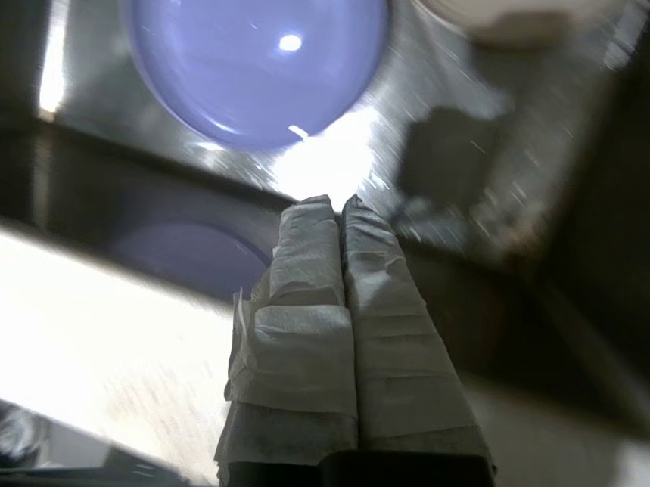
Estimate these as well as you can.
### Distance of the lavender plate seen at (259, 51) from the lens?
37.4 centimeters

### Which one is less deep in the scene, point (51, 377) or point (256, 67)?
point (51, 377)

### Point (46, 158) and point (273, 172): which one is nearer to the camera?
point (46, 158)

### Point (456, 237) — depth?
42.2 centimeters

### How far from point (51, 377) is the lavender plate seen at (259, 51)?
26.9 centimeters

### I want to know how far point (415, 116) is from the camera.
40.7 centimeters

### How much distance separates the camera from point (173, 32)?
37.0 centimeters

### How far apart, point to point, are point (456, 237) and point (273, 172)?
16.6 centimeters

